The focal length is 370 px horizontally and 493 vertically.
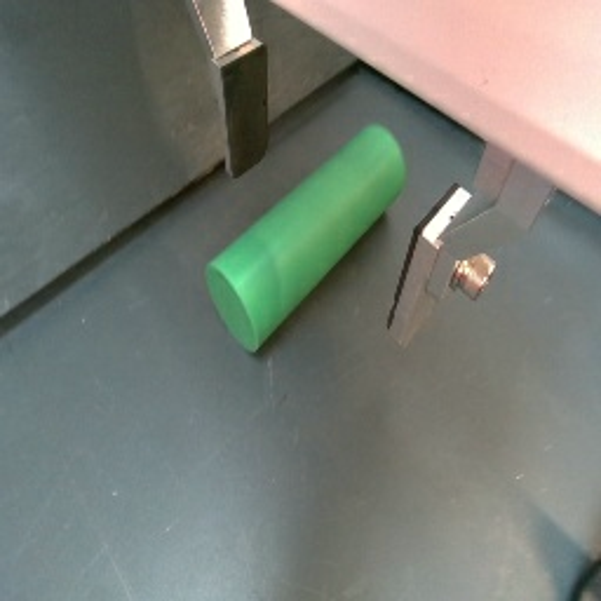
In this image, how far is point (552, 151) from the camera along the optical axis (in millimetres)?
60

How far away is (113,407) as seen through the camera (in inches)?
5.73

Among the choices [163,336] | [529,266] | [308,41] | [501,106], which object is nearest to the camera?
[501,106]

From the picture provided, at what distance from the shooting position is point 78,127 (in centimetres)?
16.7

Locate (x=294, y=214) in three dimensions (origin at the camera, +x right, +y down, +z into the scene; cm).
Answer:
(0.1, -2.8, 15.3)

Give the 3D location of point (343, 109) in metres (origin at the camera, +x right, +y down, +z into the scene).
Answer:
(0.034, -0.097, 0.243)

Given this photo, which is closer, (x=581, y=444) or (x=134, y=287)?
(x=581, y=444)

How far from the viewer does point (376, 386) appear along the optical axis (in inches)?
5.96

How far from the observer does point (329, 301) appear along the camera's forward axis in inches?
6.74

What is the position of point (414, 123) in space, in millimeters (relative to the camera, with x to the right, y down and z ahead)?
(78, -88, 237)

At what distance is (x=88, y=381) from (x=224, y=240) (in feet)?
0.257

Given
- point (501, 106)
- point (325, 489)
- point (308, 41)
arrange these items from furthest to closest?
point (308, 41) → point (325, 489) → point (501, 106)

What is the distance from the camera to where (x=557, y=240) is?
0.191 m

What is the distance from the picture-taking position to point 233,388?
0.150 metres

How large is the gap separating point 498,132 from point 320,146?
167 millimetres

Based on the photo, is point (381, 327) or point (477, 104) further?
point (381, 327)

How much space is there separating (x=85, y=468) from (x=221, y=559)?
0.058m

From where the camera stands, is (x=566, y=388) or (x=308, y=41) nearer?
(x=566, y=388)

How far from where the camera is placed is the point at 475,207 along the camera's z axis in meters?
0.098

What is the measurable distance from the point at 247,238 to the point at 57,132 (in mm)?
97

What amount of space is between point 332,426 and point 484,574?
6.2cm

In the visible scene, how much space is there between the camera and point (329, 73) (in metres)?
0.244

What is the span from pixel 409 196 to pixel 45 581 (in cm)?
20.3
